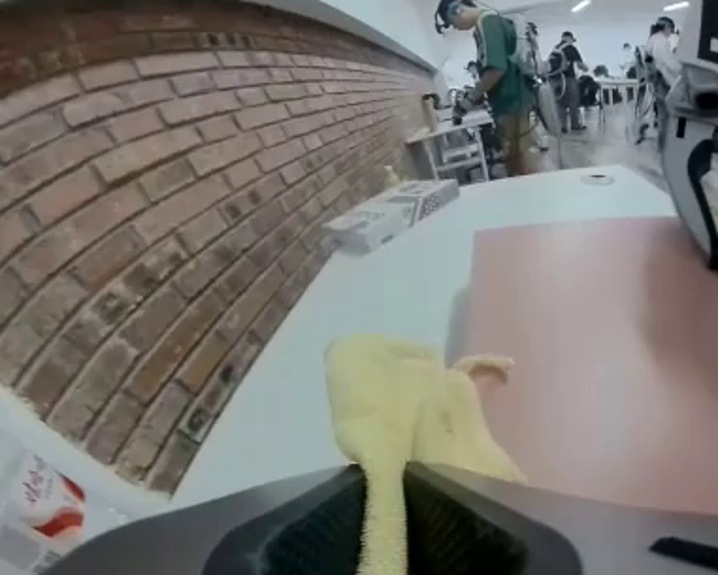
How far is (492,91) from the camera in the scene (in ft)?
5.443

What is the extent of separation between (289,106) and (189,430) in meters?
0.901

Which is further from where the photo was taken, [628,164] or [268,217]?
[628,164]

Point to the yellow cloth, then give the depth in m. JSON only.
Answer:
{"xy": [411, 410], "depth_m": 0.114}

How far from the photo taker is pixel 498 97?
1653 mm

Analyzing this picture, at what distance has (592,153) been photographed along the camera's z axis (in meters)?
2.492

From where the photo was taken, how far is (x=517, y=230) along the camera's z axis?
26.2 centimetres

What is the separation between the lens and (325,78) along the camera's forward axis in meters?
1.036

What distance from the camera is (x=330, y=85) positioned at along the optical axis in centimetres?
106.3

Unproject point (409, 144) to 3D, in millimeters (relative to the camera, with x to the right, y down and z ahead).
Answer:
(345, -1023, 1923)

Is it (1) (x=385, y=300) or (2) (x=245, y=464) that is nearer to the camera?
(2) (x=245, y=464)

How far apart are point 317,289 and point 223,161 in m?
0.390

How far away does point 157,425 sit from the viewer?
0.375 metres

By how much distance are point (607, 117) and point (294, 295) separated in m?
5.304

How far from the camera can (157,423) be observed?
0.376 meters

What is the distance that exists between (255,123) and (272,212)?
24.4 centimetres

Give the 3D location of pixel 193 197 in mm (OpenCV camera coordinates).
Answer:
(-321, -181, 515)

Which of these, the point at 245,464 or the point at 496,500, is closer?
the point at 496,500
